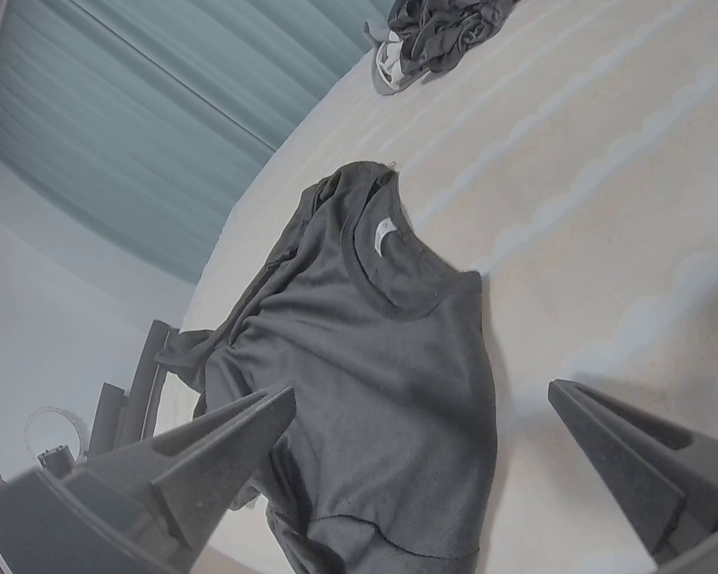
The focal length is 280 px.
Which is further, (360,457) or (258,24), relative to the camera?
(258,24)

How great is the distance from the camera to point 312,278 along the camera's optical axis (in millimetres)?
289

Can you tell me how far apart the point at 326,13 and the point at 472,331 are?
1.654m

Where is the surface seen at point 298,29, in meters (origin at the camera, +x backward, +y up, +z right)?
(-1.072, 1.286, -0.376)

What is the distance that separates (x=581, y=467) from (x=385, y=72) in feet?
1.673

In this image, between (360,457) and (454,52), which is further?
(454,52)

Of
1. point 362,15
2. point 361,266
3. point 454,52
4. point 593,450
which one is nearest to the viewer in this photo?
point 593,450

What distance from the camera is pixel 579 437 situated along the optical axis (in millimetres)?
63

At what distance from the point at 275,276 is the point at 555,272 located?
33.8 cm

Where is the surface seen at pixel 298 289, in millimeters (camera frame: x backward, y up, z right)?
(-310, -3, -66)

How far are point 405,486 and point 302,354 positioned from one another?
15.2 centimetres

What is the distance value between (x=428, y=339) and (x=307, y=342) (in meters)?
0.131

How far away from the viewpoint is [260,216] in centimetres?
71.1

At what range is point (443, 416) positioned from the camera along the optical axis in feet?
0.405

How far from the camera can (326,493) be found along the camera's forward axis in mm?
162

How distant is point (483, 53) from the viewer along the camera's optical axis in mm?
243

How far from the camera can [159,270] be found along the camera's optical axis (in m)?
2.395

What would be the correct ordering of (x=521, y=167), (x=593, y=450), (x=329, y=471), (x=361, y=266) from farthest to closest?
(x=361, y=266) → (x=329, y=471) → (x=521, y=167) → (x=593, y=450)

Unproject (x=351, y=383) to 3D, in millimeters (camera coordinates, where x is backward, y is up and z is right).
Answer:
(-186, -65, -6)

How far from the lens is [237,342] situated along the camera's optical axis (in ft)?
1.335

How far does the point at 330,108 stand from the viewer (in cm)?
78.1

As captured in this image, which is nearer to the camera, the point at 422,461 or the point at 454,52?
the point at 422,461
